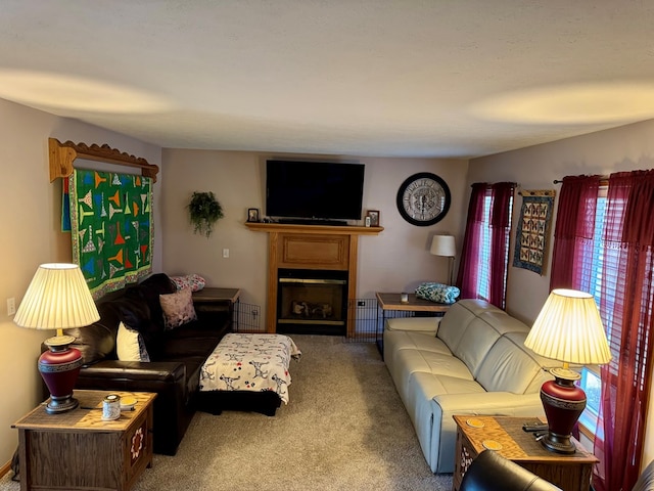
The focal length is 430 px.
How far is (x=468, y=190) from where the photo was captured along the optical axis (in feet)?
18.5

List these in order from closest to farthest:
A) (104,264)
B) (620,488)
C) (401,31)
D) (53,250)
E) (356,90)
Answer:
(401,31) → (356,90) → (620,488) → (53,250) → (104,264)

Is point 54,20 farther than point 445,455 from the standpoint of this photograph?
No

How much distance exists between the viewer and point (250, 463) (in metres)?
3.01

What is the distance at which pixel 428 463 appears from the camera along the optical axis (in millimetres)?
3023

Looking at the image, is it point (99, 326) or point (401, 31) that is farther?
point (99, 326)

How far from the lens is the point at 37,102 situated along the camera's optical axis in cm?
273

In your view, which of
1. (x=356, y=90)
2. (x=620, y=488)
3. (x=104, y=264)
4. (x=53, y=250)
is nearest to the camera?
(x=356, y=90)

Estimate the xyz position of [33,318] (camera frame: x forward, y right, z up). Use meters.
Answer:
(2.43, -1.65, -0.41)

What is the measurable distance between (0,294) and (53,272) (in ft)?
1.75

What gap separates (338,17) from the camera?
127cm

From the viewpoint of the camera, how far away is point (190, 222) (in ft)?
18.4

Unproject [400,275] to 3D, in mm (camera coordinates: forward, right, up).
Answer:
(5824, 984, -406)

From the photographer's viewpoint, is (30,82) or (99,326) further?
(99,326)

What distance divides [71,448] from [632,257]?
11.4 ft

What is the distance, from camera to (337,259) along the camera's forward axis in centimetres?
571

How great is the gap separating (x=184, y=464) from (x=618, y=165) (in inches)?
139

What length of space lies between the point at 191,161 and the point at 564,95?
4.52 m

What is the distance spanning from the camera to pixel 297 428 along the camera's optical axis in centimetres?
349

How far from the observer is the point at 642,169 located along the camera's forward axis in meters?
2.63

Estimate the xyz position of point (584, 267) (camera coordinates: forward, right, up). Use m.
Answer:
(3.13, 1.86, -0.16)

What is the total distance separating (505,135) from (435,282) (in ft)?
9.09

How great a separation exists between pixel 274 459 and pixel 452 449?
1230mm
